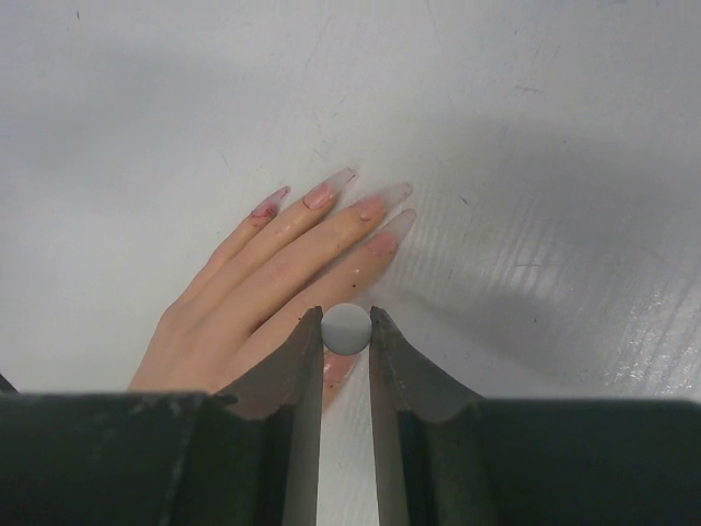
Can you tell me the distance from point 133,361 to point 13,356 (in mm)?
147

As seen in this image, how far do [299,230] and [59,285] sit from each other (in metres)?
0.212

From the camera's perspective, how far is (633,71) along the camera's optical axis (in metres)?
0.132

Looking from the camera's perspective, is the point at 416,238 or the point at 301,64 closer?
the point at 416,238

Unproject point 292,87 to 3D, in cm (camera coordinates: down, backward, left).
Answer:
(-8.3, -19.5, 2.7)

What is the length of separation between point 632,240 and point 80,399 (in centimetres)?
14.7

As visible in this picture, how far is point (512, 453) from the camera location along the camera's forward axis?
0.106ft

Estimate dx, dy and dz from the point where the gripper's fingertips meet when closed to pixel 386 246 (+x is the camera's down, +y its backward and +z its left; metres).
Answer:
(-0.026, -0.016, -0.015)

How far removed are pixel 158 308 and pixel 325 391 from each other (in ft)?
0.392

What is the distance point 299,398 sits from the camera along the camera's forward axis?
75mm

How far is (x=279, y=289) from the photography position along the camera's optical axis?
17.0cm

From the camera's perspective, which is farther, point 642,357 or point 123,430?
point 642,357

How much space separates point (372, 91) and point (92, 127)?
0.662 feet

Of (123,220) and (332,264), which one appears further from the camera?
(123,220)

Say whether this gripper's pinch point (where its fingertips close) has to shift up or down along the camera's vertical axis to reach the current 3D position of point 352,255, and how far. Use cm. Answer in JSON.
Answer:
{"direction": "up", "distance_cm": 2.2}

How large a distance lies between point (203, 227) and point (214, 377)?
0.286 ft

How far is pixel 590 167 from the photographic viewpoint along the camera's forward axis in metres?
0.137

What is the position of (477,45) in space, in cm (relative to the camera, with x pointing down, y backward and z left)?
(-8.2, -15.5, -4.6)

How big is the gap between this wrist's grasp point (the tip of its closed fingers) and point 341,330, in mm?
23

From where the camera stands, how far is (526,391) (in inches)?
5.72

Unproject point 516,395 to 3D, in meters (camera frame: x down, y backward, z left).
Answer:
(0.044, -0.147, -0.057)

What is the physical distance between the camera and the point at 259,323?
17.2 cm

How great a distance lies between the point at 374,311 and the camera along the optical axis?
0.454 feet

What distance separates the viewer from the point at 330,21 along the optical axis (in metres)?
0.186

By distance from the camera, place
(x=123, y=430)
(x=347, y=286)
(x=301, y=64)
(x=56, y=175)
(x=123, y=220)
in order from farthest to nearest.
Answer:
(x=56, y=175), (x=123, y=220), (x=301, y=64), (x=347, y=286), (x=123, y=430)

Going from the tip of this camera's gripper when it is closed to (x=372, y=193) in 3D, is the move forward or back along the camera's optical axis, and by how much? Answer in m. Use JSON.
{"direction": "forward", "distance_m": 0.025}

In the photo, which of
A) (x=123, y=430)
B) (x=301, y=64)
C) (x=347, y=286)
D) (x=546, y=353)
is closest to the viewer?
(x=123, y=430)
